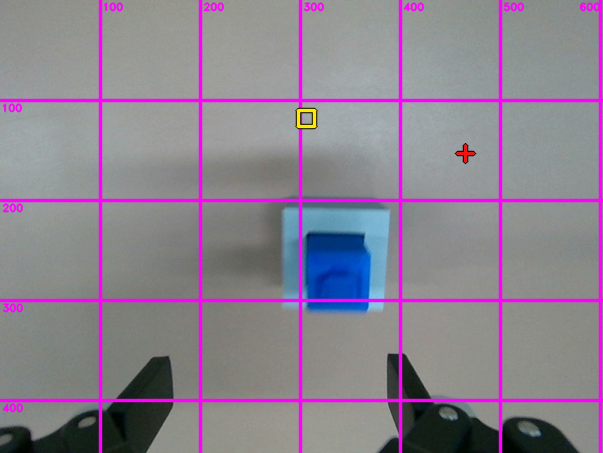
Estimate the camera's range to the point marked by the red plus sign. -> Roughly 14.7in.
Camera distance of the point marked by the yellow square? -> Roughly 14.6in.
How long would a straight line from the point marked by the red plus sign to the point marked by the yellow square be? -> Roughly 6.6in.
